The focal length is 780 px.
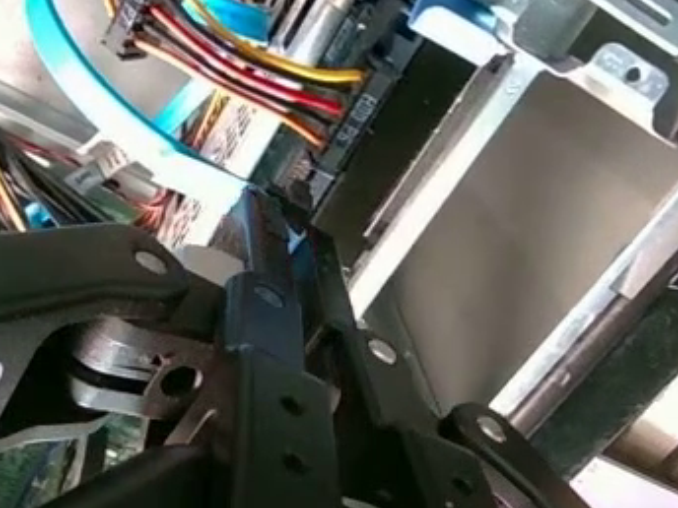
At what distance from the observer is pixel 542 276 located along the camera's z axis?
23.6 centimetres

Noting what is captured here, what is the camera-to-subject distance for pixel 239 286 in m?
0.119

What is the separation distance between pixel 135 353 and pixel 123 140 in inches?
2.38

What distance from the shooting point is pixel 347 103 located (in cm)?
15.6

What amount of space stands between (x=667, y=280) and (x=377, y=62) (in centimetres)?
7.5

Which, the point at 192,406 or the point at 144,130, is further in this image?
the point at 144,130

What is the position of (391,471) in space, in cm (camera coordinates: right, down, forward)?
(0.6, 2.7, 9.8)

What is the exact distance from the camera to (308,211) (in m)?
0.169

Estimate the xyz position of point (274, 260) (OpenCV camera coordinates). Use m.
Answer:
(-0.011, 0.001, 0.133)

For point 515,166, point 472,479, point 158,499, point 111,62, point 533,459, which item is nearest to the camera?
point 158,499

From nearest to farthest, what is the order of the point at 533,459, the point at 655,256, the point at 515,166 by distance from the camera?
the point at 533,459 → the point at 655,256 → the point at 515,166

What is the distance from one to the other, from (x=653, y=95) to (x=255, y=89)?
0.260 ft

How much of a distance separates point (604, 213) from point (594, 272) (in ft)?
0.057

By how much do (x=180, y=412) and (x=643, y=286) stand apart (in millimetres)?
110

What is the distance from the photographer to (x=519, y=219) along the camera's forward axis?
260mm

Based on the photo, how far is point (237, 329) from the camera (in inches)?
4.22

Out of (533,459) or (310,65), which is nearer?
(533,459)

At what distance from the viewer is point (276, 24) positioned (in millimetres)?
216

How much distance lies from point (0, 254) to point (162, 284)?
0.024 meters

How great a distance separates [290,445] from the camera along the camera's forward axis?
0.279 ft

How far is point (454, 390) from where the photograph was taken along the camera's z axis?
0.821 ft

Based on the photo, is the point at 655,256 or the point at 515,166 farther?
the point at 515,166

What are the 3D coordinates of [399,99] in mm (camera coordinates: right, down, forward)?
(12, -32, 167)
